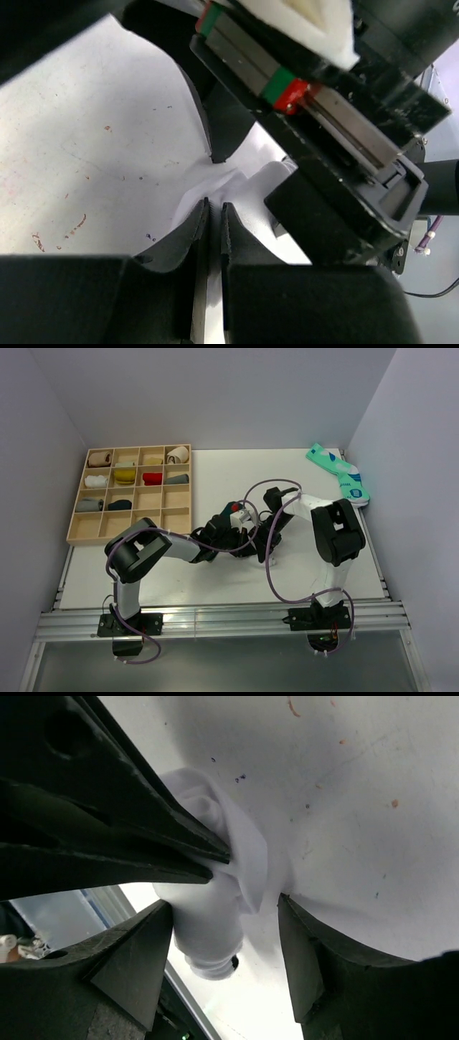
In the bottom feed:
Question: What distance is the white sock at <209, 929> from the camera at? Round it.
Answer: 14 cm

